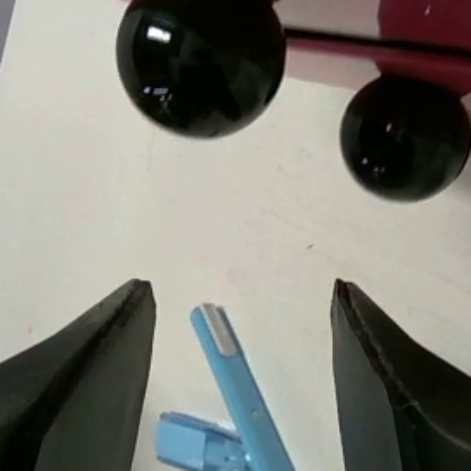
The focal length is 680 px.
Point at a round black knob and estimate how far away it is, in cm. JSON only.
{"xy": [203, 52], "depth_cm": 10.4}
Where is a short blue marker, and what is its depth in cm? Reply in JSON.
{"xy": [198, 447], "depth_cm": 34.3}
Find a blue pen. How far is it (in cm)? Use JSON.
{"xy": [262, 440], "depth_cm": 31.0}
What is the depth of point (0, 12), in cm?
75.5
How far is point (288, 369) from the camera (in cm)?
31.6
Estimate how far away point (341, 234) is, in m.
0.301
